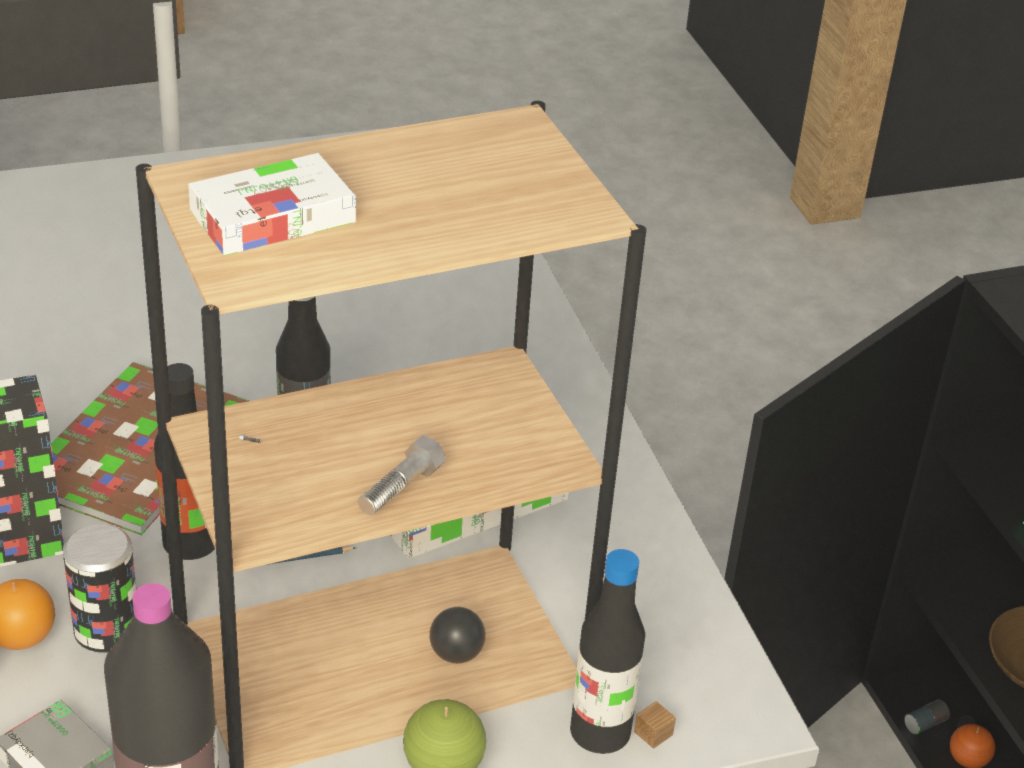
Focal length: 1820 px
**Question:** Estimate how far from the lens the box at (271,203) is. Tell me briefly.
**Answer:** 4.7 ft from the camera.

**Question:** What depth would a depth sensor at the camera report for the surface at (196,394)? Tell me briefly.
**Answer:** About 7.0 ft.

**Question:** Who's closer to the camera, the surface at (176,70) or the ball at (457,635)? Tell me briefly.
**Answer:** The ball at (457,635), it seems.

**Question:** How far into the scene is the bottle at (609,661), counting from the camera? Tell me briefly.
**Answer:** It's about 5.5 ft away.

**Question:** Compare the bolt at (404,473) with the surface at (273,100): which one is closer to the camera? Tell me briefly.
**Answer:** The bolt at (404,473), I think.

